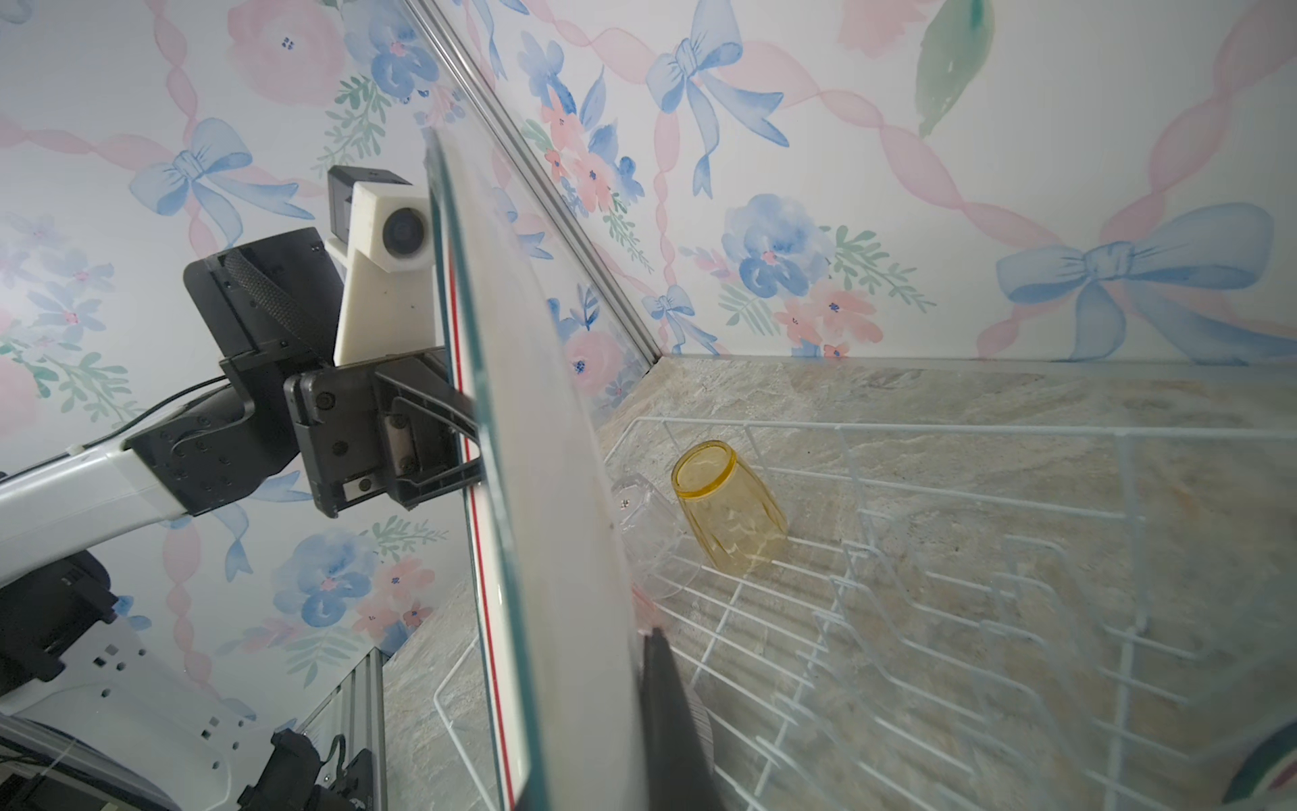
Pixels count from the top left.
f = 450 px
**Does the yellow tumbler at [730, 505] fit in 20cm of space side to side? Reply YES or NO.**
YES.

